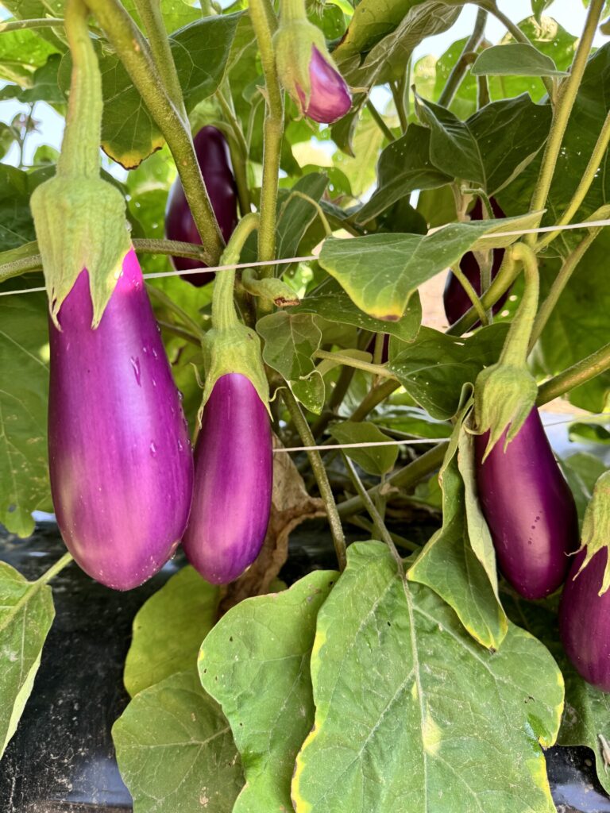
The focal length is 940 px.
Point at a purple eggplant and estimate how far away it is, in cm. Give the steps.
Location: (117, 435)
Edge pixels: (127, 255), (127, 588)
Size in the image = 588 - 255 = 333 px
Real size ~ 17.2 cm
Distance from the camera = focal length * real size / size in the image = 940 * 17.2 / 333 = 48.6 cm
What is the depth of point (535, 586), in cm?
59.0
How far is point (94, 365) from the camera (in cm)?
47.3
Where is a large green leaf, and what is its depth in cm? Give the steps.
Location: (406, 260)
Edge pixels: (339, 281), (536, 219)
Size in the image = sqrt((536 - 339)**2 + (281 - 219)**2) = 207 px
Real size ~ 10.2 cm
Distance from the camera = focal length * real size / size in the image = 940 * 10.2 / 207 = 46.3 cm
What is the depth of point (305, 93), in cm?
45.8
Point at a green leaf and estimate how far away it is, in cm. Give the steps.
Location: (461, 555)
Edge pixels: (461, 417), (480, 643)
Size in the image = sqrt((480 - 461)**2 + (643 - 417)**2) = 227 px
Real size ~ 13.9 cm
Distance from the camera = focal length * real size / size in the image = 940 * 13.9 / 227 = 57.6 cm
